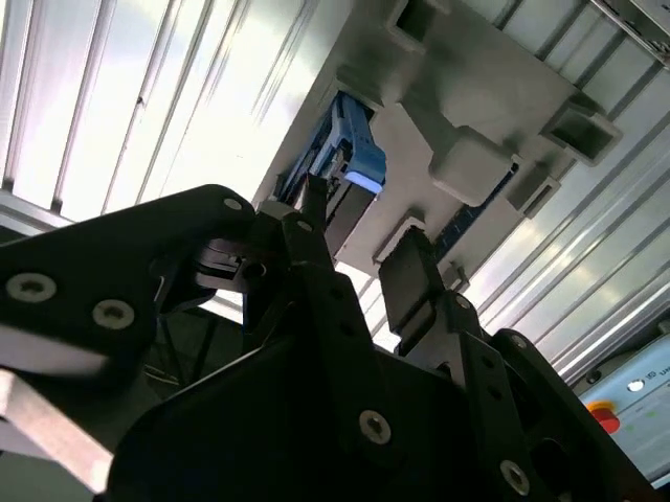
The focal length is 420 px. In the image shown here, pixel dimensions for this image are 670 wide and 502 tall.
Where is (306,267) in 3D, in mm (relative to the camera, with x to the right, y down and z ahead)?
(-6, 4, 93)

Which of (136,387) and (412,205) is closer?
(136,387)

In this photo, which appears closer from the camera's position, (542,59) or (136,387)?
(136,387)

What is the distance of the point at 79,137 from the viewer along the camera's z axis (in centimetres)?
33.1

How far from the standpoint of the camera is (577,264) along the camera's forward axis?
39.5 centimetres

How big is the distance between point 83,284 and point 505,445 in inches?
3.00

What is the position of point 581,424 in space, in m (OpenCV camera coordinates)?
(0.056, 0.040, 0.093)

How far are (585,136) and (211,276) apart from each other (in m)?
0.302

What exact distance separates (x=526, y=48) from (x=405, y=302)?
0.257 meters

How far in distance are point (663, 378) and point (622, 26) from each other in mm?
348

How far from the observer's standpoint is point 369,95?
28.1cm

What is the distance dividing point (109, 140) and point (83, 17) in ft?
0.287

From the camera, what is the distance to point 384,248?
365mm

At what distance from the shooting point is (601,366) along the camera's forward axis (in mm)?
451

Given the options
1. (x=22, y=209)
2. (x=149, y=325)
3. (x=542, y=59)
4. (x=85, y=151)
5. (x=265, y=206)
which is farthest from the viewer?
(x=22, y=209)

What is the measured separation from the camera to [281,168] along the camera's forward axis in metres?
0.339

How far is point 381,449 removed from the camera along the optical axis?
2.38 inches

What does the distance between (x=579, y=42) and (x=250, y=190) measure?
273mm

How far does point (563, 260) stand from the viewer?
39.2cm

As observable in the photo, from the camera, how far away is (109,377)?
0.062 metres

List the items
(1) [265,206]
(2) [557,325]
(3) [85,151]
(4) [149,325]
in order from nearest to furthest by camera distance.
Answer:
1. (4) [149,325]
2. (1) [265,206]
3. (3) [85,151]
4. (2) [557,325]

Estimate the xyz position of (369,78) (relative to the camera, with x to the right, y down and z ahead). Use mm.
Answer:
(26, -124, 301)
